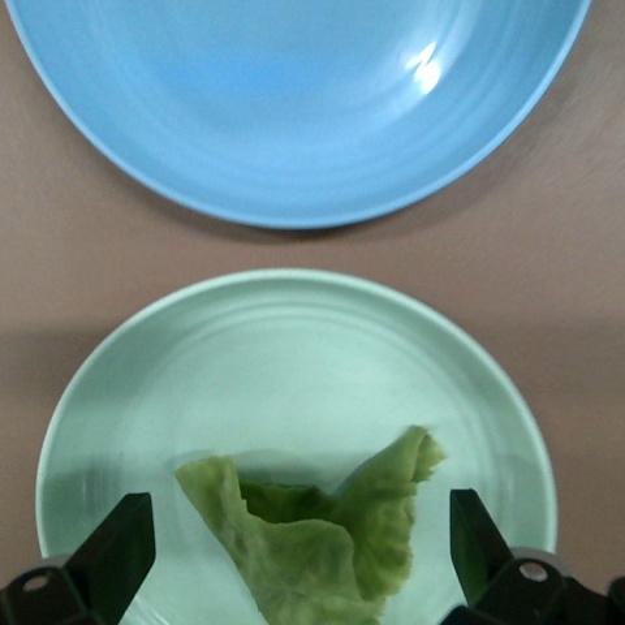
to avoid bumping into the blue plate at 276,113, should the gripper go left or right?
right
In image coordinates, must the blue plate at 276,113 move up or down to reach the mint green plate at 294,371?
down
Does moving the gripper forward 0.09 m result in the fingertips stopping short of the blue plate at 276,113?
no
